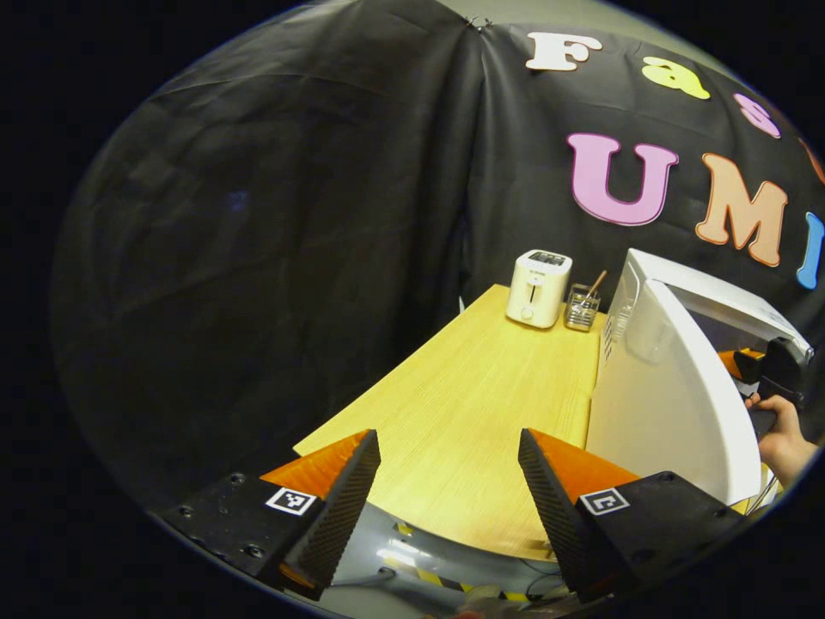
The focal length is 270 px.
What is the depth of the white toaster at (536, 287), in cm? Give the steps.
Physical size ≈ 12.3 cm
Edges: (511, 281), (563, 295)
Size in pixels = sqrt((563 - 511)^2 + (295 - 281)^2) = 54 px
Depth = focal length * physical size / size in pixels = 270 * 12.3 / 54 = 61.5 cm
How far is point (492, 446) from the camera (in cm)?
31.1
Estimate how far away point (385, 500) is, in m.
0.22
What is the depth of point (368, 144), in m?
0.40
